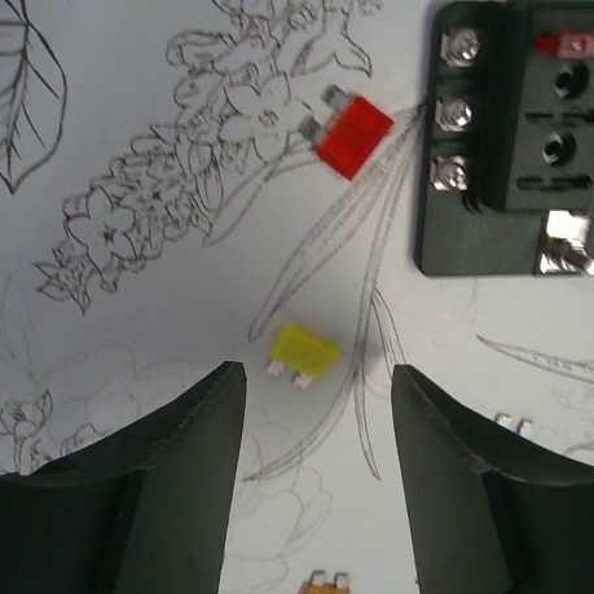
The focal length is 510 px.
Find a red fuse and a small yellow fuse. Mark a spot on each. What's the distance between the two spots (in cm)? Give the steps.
Red fuse: pixel (357, 128), depth ≈ 13.2 cm
Small yellow fuse: pixel (303, 352), depth ≈ 15.7 cm
Difference across the image ≈ 6.2 cm
Depth difference = 15.7 - 13.2 = 2.5 cm
Total distance = sqrt(difference across the image^2 + depth difference^2) = sqrt(6.2^2 + 2.5^2) = 6.7 cm
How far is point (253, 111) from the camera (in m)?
0.13
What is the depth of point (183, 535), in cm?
8.2
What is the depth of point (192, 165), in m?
0.13
